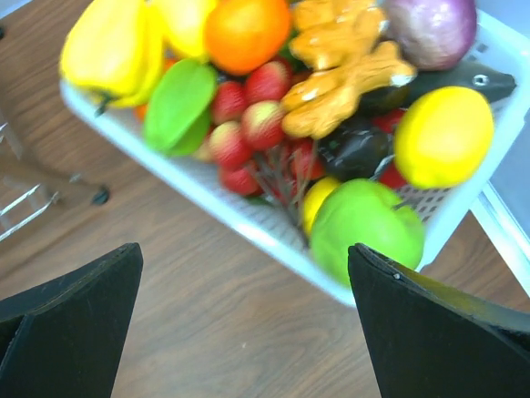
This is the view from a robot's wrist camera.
Suppose the yellow toy pepper at (112, 56) got nudged directly away from the orange toy fruit at (248, 28). Would it move to the right or left in the image?
a. left
b. right

a. left

Imagine showing someone this image flipped left-to-right; which object would they see farther right, the orange toy fruit at (248, 28) or the yellow toy pepper at (112, 56)?
a. the orange toy fruit
b. the yellow toy pepper

b. the yellow toy pepper

